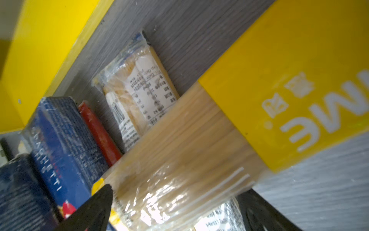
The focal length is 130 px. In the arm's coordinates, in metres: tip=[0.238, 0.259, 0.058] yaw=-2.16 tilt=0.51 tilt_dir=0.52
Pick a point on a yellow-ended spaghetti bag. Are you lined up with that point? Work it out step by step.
Yellow-ended spaghetti bag: at (199, 150)
Where the gripper would land: (175, 190)
Offset right in the picture ≈ 0.018 m
Offset up in the picture ≈ 0.035 m
Picture right, in the arm's axes = (cos(yaw), sin(yaw)) = (cos(-2.16), sin(-2.16)) = (-0.556, -0.831)
Picture up, in the arm's axes = (-sin(yaw), cos(yaw)) = (0.831, -0.556)
Move = offset right × picture right + offset up × picture up = 0.018 × (-0.556, -0.831) + 0.035 × (0.831, -0.556) = (0.019, -0.034) m
New position = tip + move = (0.238, 0.259) + (0.019, -0.034) = (0.257, 0.225) m
Distance to move = √(0.019² + (-0.034)²) = 0.039 m
Lined up (within 0.02 m)? 0.039 ≥ 0.02, so no
